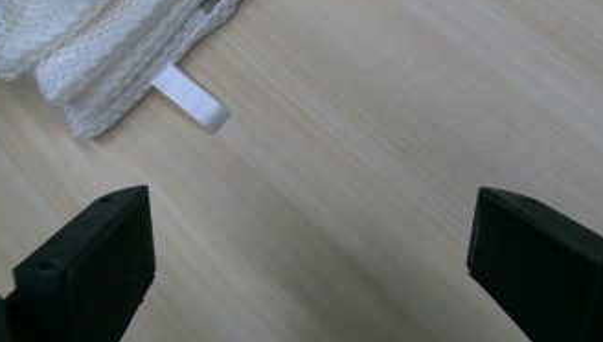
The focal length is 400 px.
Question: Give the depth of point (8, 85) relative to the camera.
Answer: approximately 0.162 meters

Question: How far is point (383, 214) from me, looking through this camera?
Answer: approximately 0.139 meters

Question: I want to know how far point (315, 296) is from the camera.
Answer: approximately 0.138 meters

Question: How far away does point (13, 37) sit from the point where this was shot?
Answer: approximately 0.148 meters

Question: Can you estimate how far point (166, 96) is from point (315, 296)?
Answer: approximately 0.094 meters

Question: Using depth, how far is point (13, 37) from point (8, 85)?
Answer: approximately 0.024 meters

